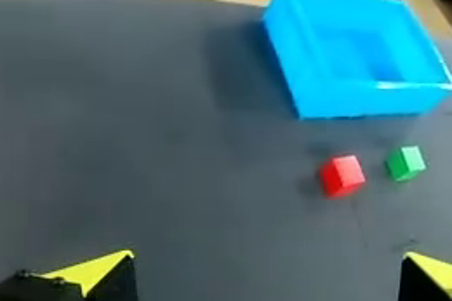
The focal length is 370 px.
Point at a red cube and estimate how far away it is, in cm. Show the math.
Pixel: (341, 176)
Edge pixels: (324, 184), (361, 166)
Size in pixels = √((361 - 324)² + (184 - 166)²) = 41 px
Real size ≈ 4.1 cm
Depth = focal length × real size / size in pixels = 370 × 4.1 / 41 = 37.0 cm
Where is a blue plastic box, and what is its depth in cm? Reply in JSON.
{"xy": [357, 54], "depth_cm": 50.3}
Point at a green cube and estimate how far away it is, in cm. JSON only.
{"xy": [407, 160], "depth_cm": 39.2}
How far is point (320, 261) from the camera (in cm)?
31.5
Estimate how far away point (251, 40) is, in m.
0.441
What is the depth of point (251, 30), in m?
0.452
